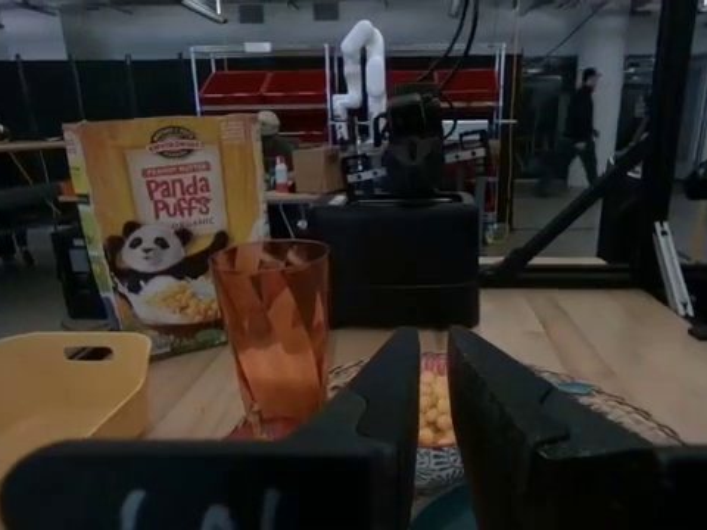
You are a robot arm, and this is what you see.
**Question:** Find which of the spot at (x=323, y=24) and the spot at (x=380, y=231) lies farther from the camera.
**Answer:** the spot at (x=323, y=24)

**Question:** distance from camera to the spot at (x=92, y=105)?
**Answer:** about 4651 mm

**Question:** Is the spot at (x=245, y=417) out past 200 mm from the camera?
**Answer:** yep

